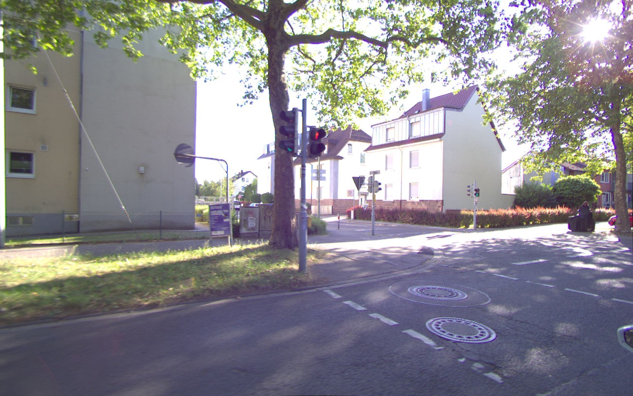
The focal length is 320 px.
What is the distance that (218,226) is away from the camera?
9.15m

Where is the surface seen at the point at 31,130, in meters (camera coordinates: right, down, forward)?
(-12.73, -2.97, 14.35)

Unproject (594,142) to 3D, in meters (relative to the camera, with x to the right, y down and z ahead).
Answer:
(23.05, -4.68, 27.16)

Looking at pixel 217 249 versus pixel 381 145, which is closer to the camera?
pixel 217 249

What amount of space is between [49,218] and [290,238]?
1300cm

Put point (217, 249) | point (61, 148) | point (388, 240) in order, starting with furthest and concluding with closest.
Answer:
point (61, 148) > point (388, 240) > point (217, 249)

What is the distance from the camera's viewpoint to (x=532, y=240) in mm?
14055

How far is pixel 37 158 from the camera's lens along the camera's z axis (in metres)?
14.5

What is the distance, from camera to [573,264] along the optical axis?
330 inches

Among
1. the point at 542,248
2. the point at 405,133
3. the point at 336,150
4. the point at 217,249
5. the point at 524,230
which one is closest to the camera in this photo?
the point at 217,249

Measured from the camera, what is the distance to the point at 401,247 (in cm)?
1141

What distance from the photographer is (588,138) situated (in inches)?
1020

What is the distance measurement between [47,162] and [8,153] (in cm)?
138

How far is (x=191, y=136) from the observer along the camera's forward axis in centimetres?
1662

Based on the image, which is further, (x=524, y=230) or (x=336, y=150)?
(x=336, y=150)

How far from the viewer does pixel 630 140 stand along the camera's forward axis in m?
27.5

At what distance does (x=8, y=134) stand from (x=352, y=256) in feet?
51.7

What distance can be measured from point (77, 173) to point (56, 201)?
148cm

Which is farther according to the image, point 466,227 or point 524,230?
point 466,227

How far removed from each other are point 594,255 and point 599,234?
10937mm

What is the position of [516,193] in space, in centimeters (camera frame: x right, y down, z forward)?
(2192, -70, 3600)

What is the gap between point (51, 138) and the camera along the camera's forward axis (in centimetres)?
1470

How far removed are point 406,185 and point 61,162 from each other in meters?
26.8
